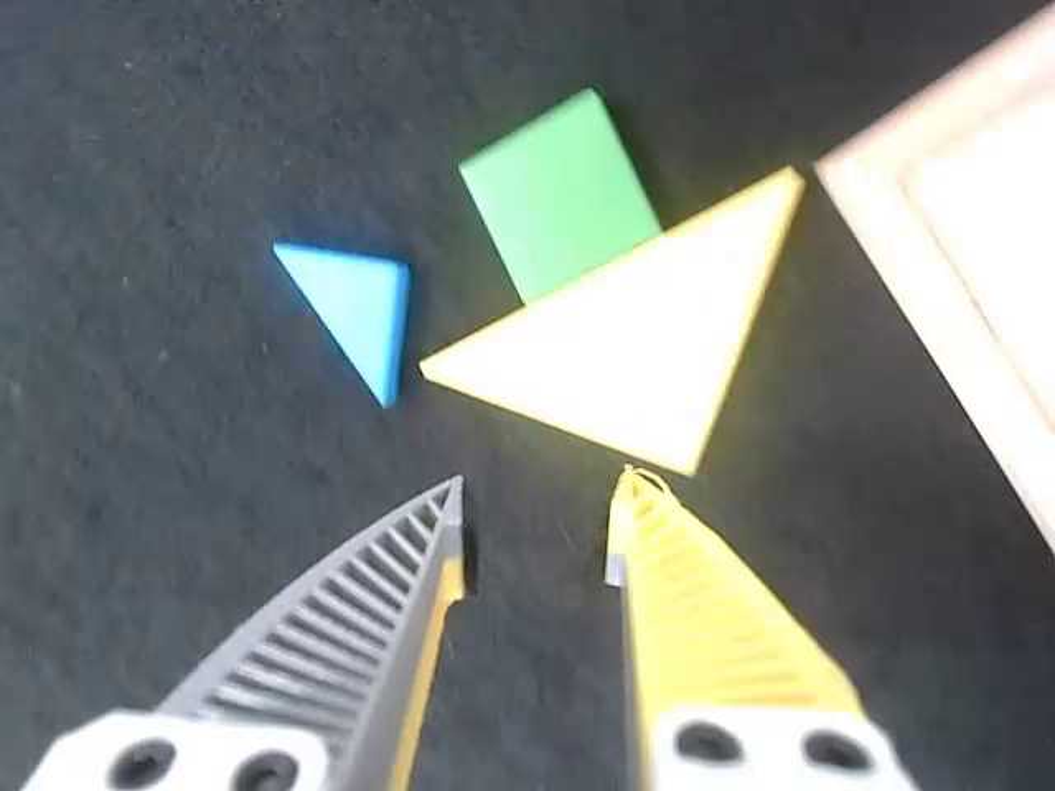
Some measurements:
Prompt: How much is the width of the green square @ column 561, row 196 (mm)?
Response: about 34 mm

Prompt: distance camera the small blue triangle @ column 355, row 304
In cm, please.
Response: about 18.3 cm

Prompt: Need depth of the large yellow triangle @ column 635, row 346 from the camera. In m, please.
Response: about 0.167 m

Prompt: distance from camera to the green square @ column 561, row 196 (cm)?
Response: about 16.5 cm

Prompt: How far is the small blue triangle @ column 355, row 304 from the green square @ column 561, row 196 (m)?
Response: about 0.057 m

